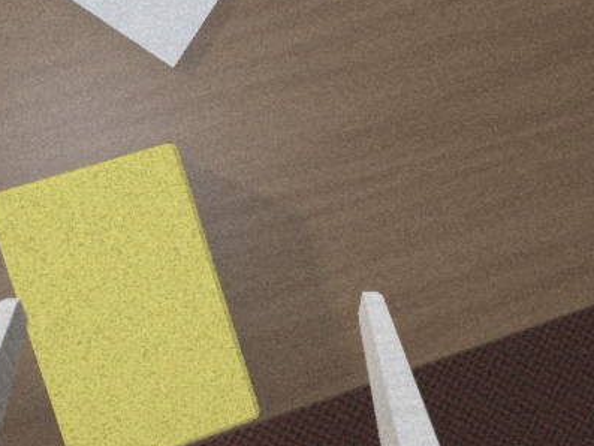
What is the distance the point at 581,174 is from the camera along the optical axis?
0.301 metres

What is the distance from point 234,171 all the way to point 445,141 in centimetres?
10.0

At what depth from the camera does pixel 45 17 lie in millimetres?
243

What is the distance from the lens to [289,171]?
10.52 inches

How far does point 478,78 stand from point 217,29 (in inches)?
4.87

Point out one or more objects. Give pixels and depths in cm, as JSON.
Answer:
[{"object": "sponge", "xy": [123, 309], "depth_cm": 22.4}]

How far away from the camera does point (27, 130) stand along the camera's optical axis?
24.1 cm

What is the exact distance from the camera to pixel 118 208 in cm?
22.4

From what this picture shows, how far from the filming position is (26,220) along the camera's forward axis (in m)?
0.216

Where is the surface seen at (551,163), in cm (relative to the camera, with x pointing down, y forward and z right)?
(-2.8, 29.7, 12.1)

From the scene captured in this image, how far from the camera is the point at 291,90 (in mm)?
267

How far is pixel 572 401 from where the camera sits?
1.293 meters

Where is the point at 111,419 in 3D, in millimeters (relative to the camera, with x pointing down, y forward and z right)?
(75, 223, -71)

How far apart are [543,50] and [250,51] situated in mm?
142
